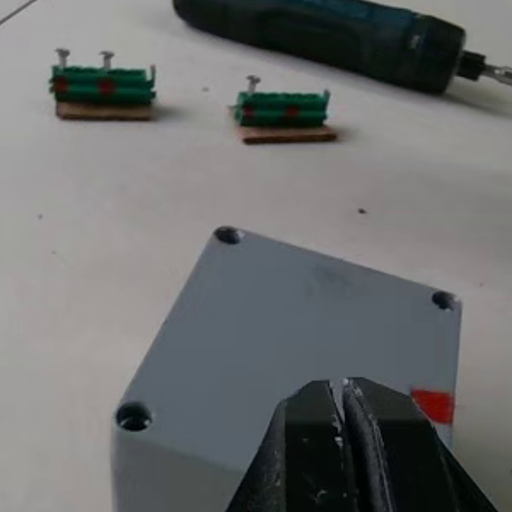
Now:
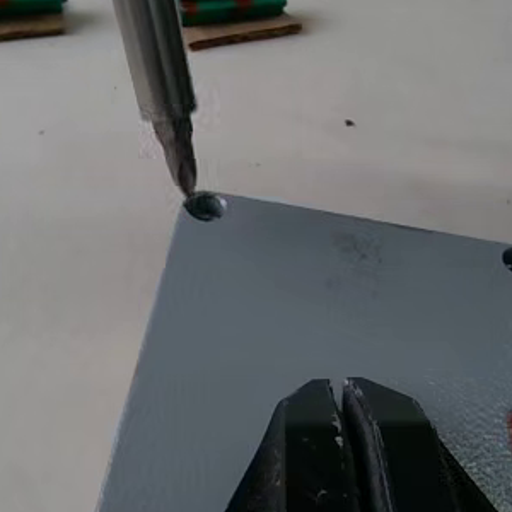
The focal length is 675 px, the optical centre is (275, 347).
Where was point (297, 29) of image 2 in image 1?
[333, 138]
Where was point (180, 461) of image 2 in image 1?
[181, 381]
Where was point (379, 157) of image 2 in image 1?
[381, 239]
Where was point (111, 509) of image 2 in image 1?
[131, 396]
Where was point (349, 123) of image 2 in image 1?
[361, 211]
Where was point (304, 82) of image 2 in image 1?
[331, 178]
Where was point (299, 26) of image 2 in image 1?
[334, 136]
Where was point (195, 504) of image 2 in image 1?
[187, 405]
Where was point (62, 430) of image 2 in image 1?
[101, 394]
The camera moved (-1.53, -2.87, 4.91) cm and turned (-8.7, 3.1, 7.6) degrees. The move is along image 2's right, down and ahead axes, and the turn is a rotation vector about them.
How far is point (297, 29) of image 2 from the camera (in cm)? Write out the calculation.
Match in image 1: (333, 138)
Lens distortion: small
With the camera's turn undone = (333, 138) rotated by (8.7, -3.1, -7.6) degrees = (262, 16)
Shift in x = 262 - 297 = -35 px
Pixels from centre = 262 - 275 = -13 px
Depth = (focal length * move right - pixels from centre * move ahead) / shift = (675 * (-1.53) - (-13) * 4.91) / (-35) = (-1032.75 - (-63.83)) / (-35) = -968.92 / (-35) = 27.7 cm
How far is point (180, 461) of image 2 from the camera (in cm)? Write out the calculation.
Match in image 1: (181, 381)
Lens distortion: small
With the camera's turn undone = (181, 381) rotated by (8.7, -3.1, -7.6) degrees = (142, 293)
Shift in y = 293 - 461 = -168 px
Pixels from centre = 293 - 347 = -54 px
Depth = (focal length * move down - pixels from centre * move ahead) / shift = (675 * (-2.87) - (-54) * 4.91) / (-168) = (-1937.25 - (-265.14)) / (-168) = -1672.11 / (-168) = 10.0 cm
